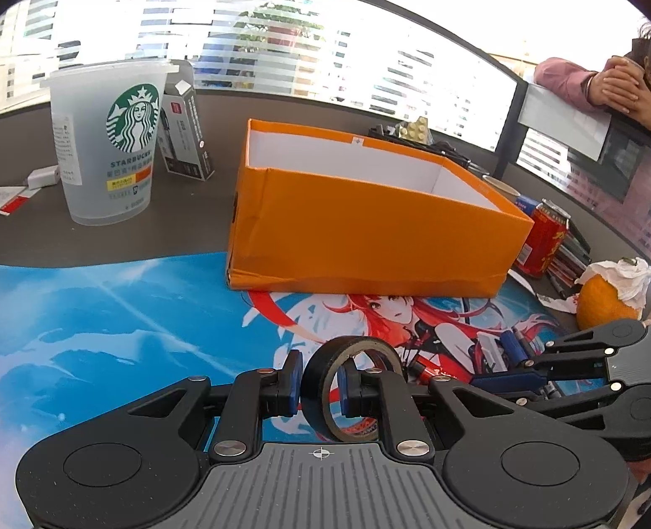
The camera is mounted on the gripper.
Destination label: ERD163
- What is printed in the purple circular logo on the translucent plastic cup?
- The logo is green, showing a Starbucks siren.
- How much is the distance from the red can at 542,239 to the open orange box at 364,243? Measure in centimetres. Tell me briefly.
- roughly 32.1 centimeters
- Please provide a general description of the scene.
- A black gripper holds a roll of dark tape above a desk covered in part by a colourful illustrated mat. An open orange box stands behind the tape, with a translucent cup to its left and a red can, an orange fruit-like object and various small items to its right. A person's clasped hands are visible at the upper right.
- Find how much deeper the black carton at 186,134 is than the open orange box at 364,243 in this image. Measure in centimetres. Tell me briefly.
- My estimate is 10.8 centimeters.
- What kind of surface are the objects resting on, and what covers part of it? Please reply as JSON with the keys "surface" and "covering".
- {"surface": "grey desk or tabletop", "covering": "mat with an anime-style illustration"}
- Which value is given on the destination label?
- The destination label gives the value ERD163.
- How far is point 459,325 from me, looking through this camera? Measure in centimetres. Tell me briefly.
- 27.6 centimeters, roughly.
- Which sits in front relative to the camera, the point at 580,173 or the black tape roll at 364,346? Tell me briefly.
- Looks like the black tape roll.
